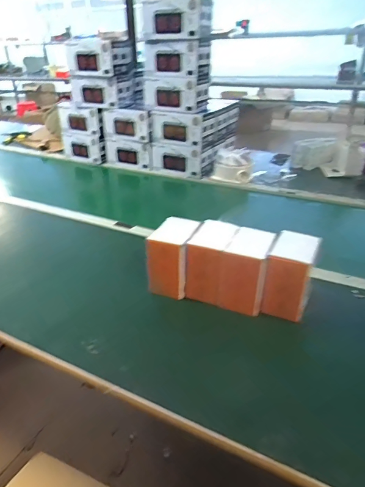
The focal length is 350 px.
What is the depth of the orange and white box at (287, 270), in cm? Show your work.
Edges: (298, 232), (278, 317)
Actual size ≈ 14.8 cm
Size in the image = sqrt((298 - 278)^2 + (317 - 232)^2) = 87 px
Distance = focal length * actual size / size in the image = 350 * 14.8 / 87 = 59.5 cm
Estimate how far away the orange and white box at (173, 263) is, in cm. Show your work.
Edges: (177, 217), (159, 295)
Actual size ≈ 14.5 cm
Size in the image = sqrt((177 - 159)^2 + (295 - 217)^2) = 80 px
Distance = focal length * actual size / size in the image = 350 * 14.5 / 80 = 63.4 cm
